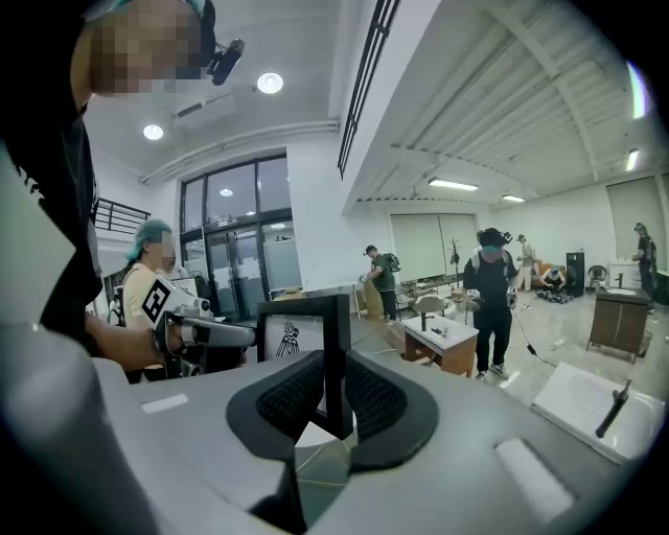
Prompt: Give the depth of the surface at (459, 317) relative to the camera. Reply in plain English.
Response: The surface at (459, 317) has a depth from the camera of 2.68m.

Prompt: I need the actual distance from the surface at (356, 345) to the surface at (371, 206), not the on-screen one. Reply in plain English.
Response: As the crow flies, the surface at (356, 345) to the surface at (371, 206) is 3.29m.

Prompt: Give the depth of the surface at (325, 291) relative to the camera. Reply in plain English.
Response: The z-distance from the camera to the surface at (325, 291) is 3.45m.

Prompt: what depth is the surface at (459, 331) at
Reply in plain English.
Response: The surface at (459, 331) has a depth from the camera of 1.08m.

